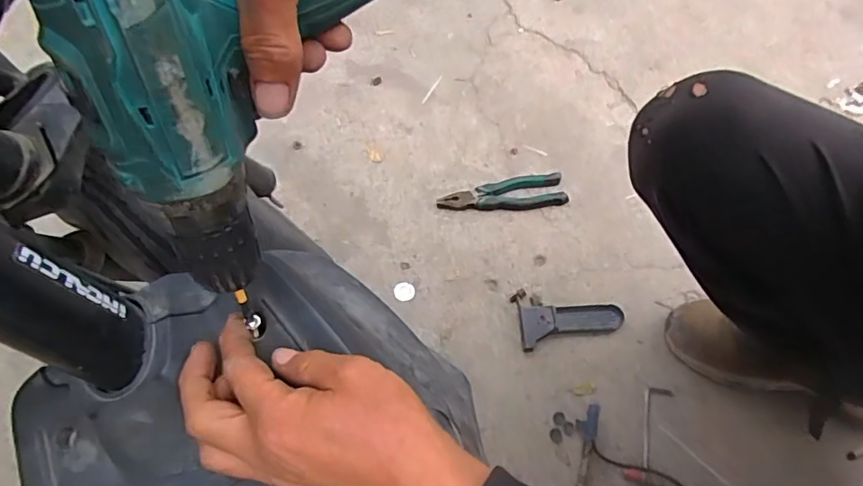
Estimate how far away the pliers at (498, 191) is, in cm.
86.8
